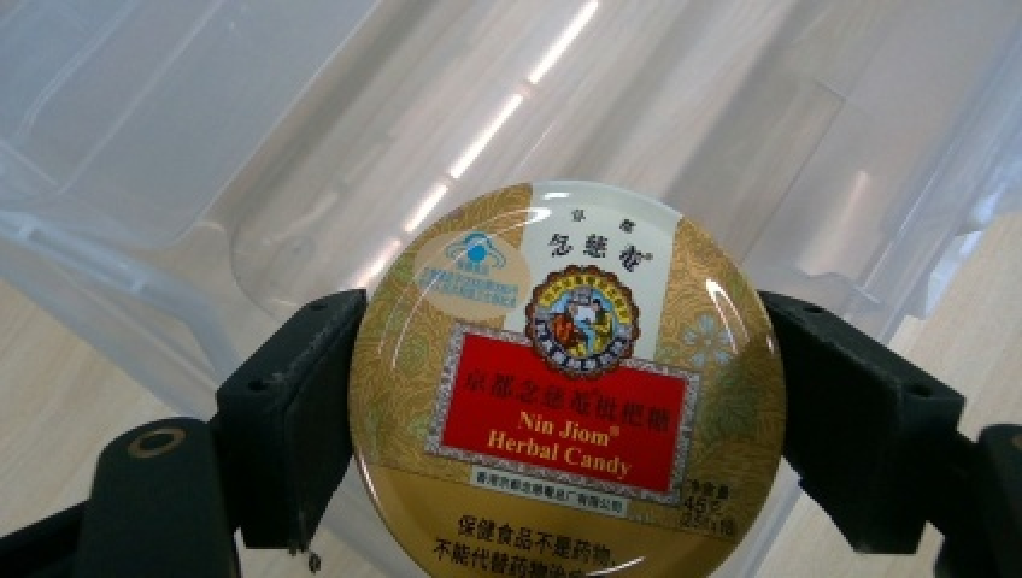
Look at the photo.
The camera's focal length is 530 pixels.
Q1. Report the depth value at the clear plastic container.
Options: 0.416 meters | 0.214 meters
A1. 0.214 meters

